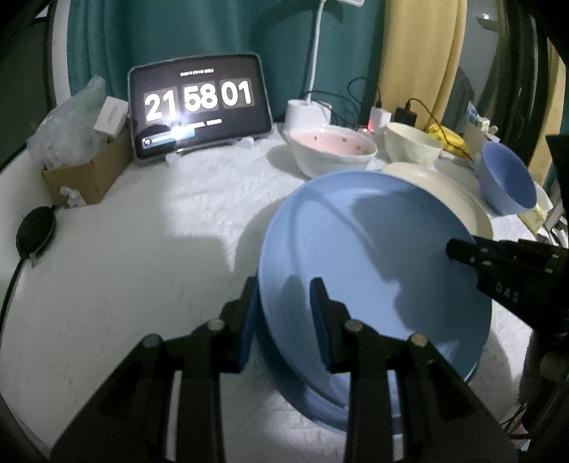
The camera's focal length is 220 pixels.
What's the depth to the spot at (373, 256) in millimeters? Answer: 169 mm, roughly.
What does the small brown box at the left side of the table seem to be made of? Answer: It seems to be made of cardboard.
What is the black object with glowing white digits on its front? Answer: It is a digital clock.
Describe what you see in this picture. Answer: Your black gripper is at a large blue bowl on a white table, with more bowls, a digital clock, a cardboard box and some cables around it, and teal and yellow curtains behind.
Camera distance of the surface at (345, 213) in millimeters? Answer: 189 mm or so.
